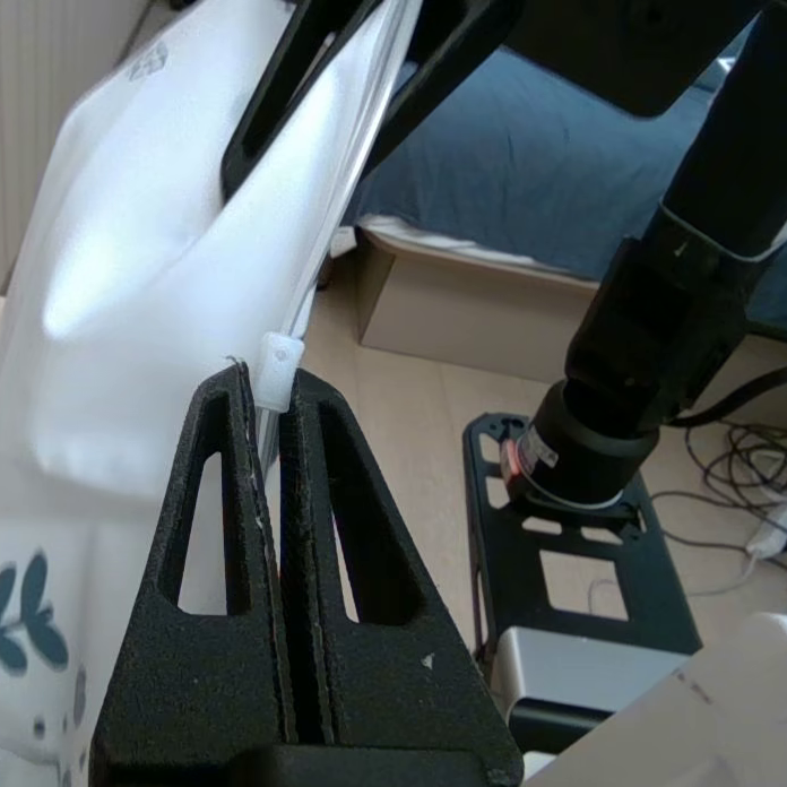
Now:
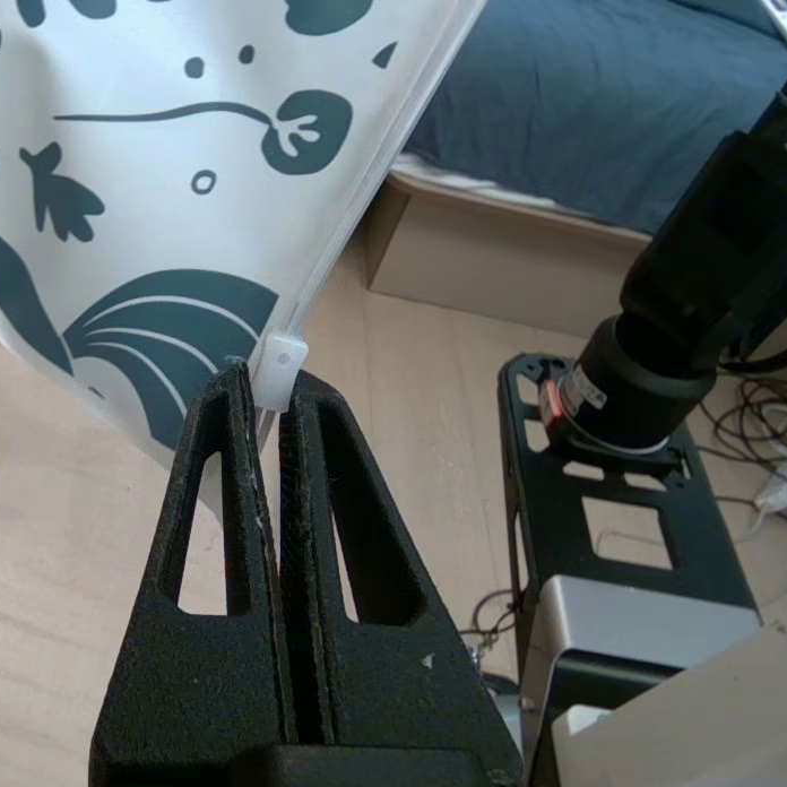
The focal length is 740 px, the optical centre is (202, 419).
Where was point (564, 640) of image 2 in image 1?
[519, 689]
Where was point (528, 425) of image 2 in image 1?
[490, 483]
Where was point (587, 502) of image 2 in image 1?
[545, 556]
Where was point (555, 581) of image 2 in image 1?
[512, 633]
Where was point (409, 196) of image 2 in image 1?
[394, 256]
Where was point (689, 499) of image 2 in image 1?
[644, 551]
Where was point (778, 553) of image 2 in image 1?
[771, 599]
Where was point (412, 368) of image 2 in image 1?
[402, 420]
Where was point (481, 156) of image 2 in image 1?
[460, 218]
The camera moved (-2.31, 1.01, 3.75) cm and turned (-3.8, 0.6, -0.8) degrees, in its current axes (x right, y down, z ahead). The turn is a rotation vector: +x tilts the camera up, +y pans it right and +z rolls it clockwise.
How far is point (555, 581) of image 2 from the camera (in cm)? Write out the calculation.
Same point in image 1: (512, 633)
Lens distortion: small
Corrected for the turn = (512, 633) rotated by (3.8, -0.6, 0.8) degrees = (495, 584)
Shift in x = 495 - 555 = -60 px
Pixels from centre = 495 - 202 = 293 px
Depth = (focal length * move right - pixels from centre * move ahead) / shift = (740 * (-2.31) - 293 * 3.75) / (-60) = (-1709.4 - 1098.75) / (-60) = -2808.15 / (-60) = 46.8 cm
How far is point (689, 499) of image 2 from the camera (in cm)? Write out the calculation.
Same point in image 1: (644, 551)
Lens distortion: small
Corrected for the turn = (644, 551) rotated by (3.8, -0.6, 0.8) degrees = (628, 506)
Shift in x = 628 - 689 = -61 px
Pixels from centre = 628 - 202 = 426 px
Depth = (focal length * move right - pixels from centre * move ahead) / shift = (740 * (-2.31) - 426 * 3.75) / (-61) = (-1709.4 - 1597.5) / (-61) = -3306.9 / (-61) = 54.2 cm
